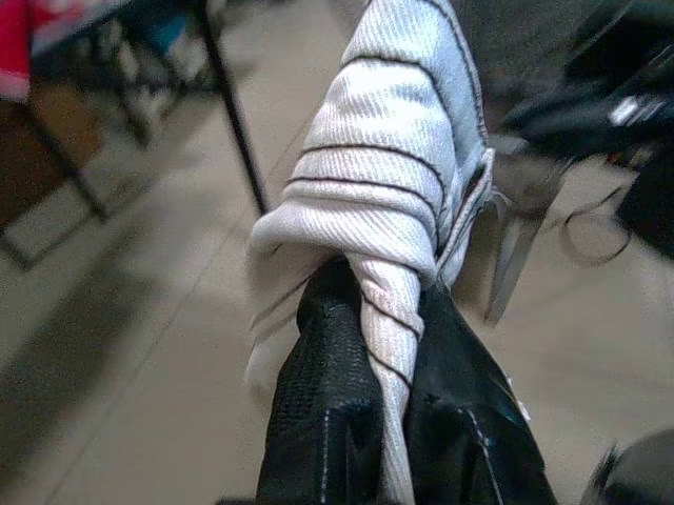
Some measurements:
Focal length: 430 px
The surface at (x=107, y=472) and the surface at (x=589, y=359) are 102.2 centimetres apart.
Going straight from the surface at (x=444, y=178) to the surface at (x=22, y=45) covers 47.9 centimetres.
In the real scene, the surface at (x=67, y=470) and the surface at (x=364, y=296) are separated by 105.4 centimetres, point to point.
